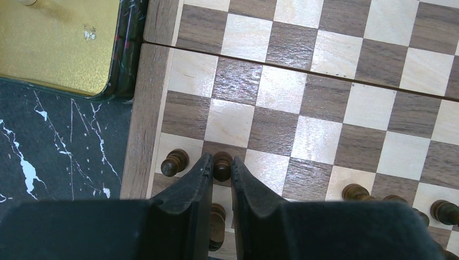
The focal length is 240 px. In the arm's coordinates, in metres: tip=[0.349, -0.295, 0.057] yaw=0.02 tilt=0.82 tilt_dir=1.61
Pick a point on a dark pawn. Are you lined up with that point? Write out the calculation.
Dark pawn: pixel (174, 164)
Spot straight below the gripper: (221, 160)
Offset right in the picture ~ -0.028 m
Offset up in the picture ~ -0.001 m
Picture right, in the arm's axes = (cos(yaw), sin(yaw)) = (cos(0.02), sin(0.02)) = (1.000, 0.020)
Picture up, in the arm's axes = (-sin(yaw), cos(yaw)) = (-0.020, 1.000)
Move = offset right * picture right + offset up * picture up = -0.028 * (1.000, 0.020) + (-0.001) * (-0.020, 1.000) = (-0.028, -0.002) m
Goal = tip + move = (0.349, -0.295) + (-0.028, -0.002) = (0.321, -0.297) m
Length of the move = sqrt((-0.028)**2 + (-0.002)**2) = 0.028 m
Lined up (within 0.02 m)? 0.028 >= 0.02, so no
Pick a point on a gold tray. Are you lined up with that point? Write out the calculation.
Gold tray: pixel (58, 32)
Spot straight below the gripper: (221, 160)
Offset right in the picture ~ -0.131 m
Offset up in the picture ~ 0.095 m
Picture right, in the arm's axes = (cos(yaw), sin(yaw)) = (cos(0.02), sin(0.02)) = (1.000, 0.020)
Picture up, in the arm's axes = (-sin(yaw), cos(yaw)) = (-0.020, 1.000)
Move = offset right * picture right + offset up * picture up = -0.131 * (1.000, 0.020) + 0.095 * (-0.020, 1.000) = (-0.133, 0.092) m
Goal = tip + move = (0.349, -0.295) + (-0.133, 0.092) = (0.216, -0.203) m
Length of the move = sqrt((-0.133)**2 + 0.092**2) = 0.162 m
Lined up (within 0.02 m)? 0.162 >= 0.02, so no
